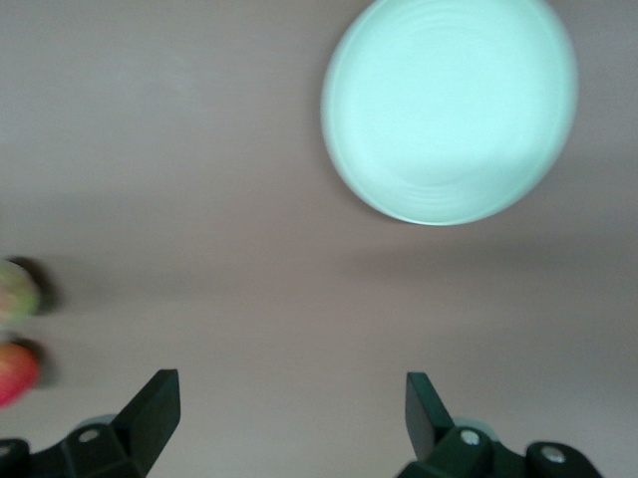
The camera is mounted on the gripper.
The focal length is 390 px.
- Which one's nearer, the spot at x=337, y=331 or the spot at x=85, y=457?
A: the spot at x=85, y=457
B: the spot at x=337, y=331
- A
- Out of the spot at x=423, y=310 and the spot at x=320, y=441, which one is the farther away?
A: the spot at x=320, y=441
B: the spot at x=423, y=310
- A
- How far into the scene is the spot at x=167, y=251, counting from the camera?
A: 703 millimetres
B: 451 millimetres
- B
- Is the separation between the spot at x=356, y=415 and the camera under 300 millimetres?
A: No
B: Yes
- A
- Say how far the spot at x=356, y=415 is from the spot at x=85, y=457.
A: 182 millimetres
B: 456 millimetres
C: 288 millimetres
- B
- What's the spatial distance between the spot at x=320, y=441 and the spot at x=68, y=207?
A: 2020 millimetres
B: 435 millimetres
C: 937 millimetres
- B
